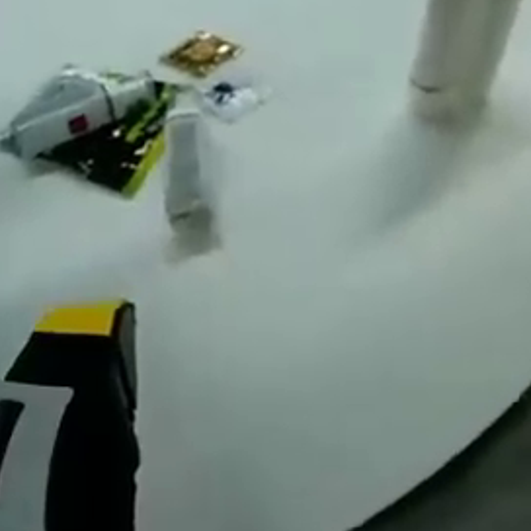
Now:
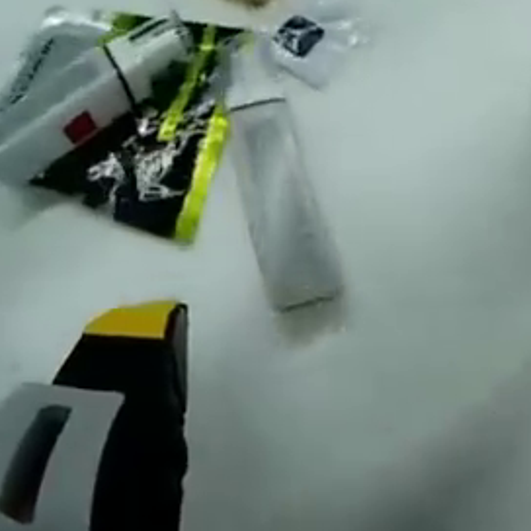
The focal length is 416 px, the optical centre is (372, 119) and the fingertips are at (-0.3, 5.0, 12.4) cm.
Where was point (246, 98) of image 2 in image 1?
[179, 113]
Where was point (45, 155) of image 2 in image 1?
[53, 138]
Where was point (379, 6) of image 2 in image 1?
[284, 80]
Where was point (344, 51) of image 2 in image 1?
[252, 104]
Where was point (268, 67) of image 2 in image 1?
[198, 105]
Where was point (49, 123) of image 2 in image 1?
[59, 117]
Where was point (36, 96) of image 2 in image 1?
[51, 103]
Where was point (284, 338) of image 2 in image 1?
[172, 254]
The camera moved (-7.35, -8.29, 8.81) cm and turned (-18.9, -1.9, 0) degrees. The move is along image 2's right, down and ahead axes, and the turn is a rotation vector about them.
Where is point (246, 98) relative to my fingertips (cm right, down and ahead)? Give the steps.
Same point in image 1: (179, 113)
Lens distortion: significant, but it mostly cancels in the depth
With the camera's turn undone = (179, 113) rotated by (18.9, 1.9, 0) degrees = (184, -29)
Disparity in y = -29 − 98 = -127 px
Pixels from centre = -29 − 119 = -148 px
Depth = (focal length × move down − pixels from centre × move ahead) / disparity = (416 × (-8.29) − (-148) × 8.81) / (-127) = (-3448.64 − (-1303.88)) / (-127) = -2144.76 / (-127) = 16.9 cm
Right of the camera ≈ -5.3 cm
Down from the camera ≈ -0.9 cm
From the fingertips = (right, down, depth) − fingertips = (-5.3, -0.9, 16.9) − (-0.3, 5.0, 12.4) = (-5.0, -5.9, 4.5) cm
Between the fingers? no
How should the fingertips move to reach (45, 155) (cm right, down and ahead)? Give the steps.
Same point in image 1: (53, 138)
Lens distortion: significant, but it mostly cancels in the depth
With the camera's turn undone = (53, 138) rotated by (18.9, 1.9, 0) degrees = (62, -1)
Disparity in y = -1 − 155 = -156 px
Pixels from centre = -1 − 119 = -120 px
Depth = (focal length × move down − pixels from centre × move ahead) / disparity = (416 × (-8.29) − (-120) × 8.81) / (-156) = (-3448.64 − (-1057.2)) / (-156) = -2391.44 / (-156) = 15.3 cm
Right of the camera ≈ -15.6 cm
Down from the camera ≈ 1.7 cm
From the fingertips = (right, down, depth) − fingertips = (-15.6, 1.7, 15.3) − (-0.3, 5.0, 12.4) = (-15.3, -3.3, 2.9) cm
Between the fingers? no
